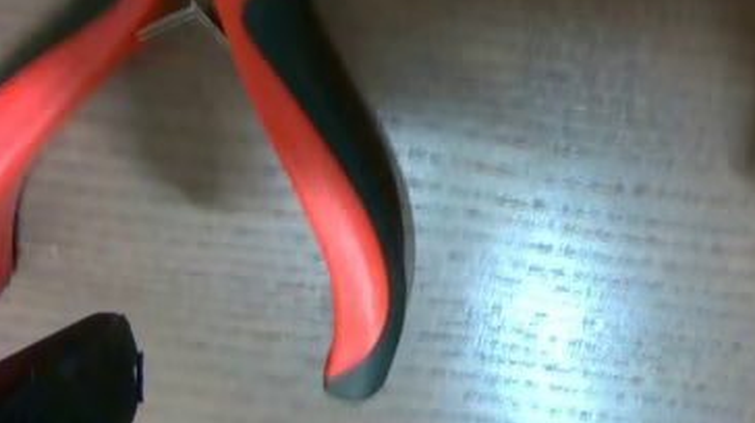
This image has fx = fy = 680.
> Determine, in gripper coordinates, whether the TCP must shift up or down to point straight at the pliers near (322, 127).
up
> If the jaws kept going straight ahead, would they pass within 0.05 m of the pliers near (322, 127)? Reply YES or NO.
YES
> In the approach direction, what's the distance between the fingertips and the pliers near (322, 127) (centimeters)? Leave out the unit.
1.8
